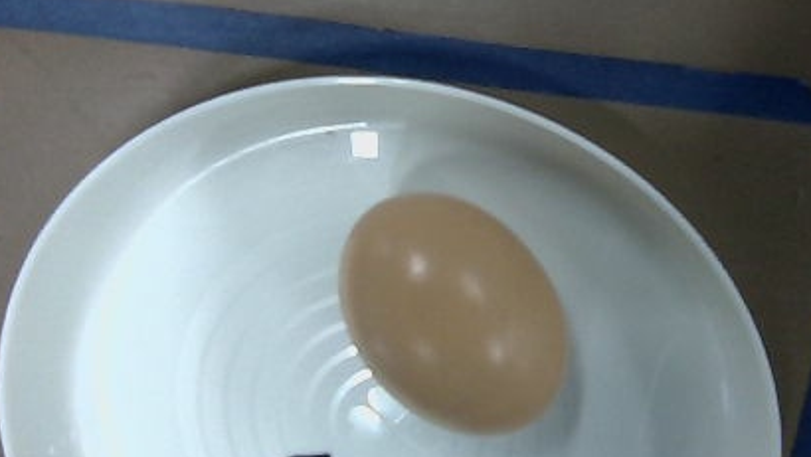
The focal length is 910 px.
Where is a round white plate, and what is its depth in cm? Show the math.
Location: (180, 355)
Endpoints: (0, 366), (768, 366)
Size in the image = 768 - 0 = 768 px
Actual size ≈ 17.6 cm
Distance from the camera = focal length * actual size / size in the image = 910 * 17.6 / 768 = 20.9 cm
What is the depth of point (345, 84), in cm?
19.0
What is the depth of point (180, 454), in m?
0.23
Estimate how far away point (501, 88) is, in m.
0.20
